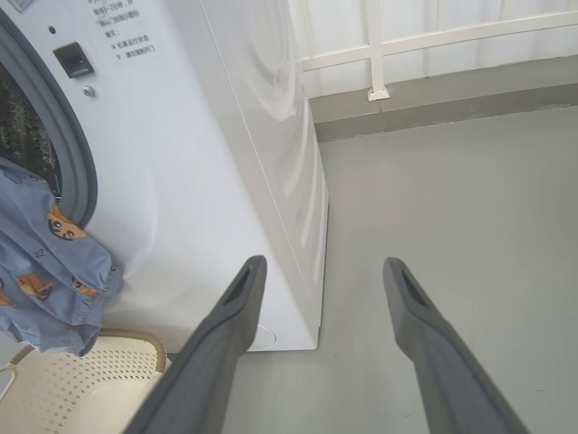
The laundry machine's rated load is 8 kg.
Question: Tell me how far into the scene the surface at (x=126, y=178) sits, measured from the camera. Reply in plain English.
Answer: Looks like 11.3 in.

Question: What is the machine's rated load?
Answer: 8 kg

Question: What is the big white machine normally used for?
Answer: It is normally used for doing laundry.

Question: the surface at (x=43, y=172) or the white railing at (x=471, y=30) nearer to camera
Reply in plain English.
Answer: The surface at (x=43, y=172) is closer.

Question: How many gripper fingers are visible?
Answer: There are two gripper fingers visible.

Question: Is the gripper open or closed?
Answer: The gripper is open.

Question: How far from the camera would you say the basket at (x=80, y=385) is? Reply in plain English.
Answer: 20.1 in from the camera.

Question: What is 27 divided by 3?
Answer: 27 divided by 3 is 9.

